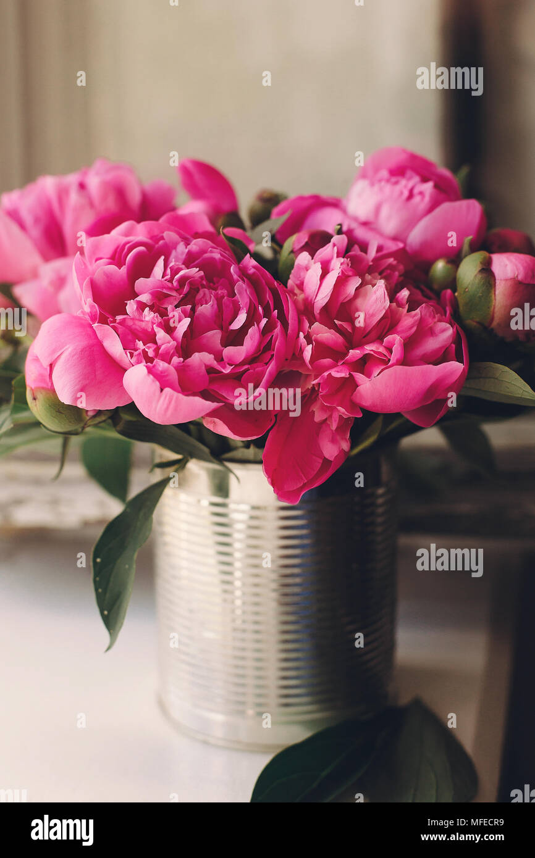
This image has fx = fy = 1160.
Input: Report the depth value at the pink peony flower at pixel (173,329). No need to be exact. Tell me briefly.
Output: Around 430 mm.
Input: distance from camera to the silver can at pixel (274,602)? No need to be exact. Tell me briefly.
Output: Close to 522 mm.
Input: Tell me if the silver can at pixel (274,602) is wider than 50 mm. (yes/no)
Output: yes
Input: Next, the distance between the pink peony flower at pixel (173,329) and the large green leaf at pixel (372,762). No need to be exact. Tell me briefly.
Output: Just about 228 mm.
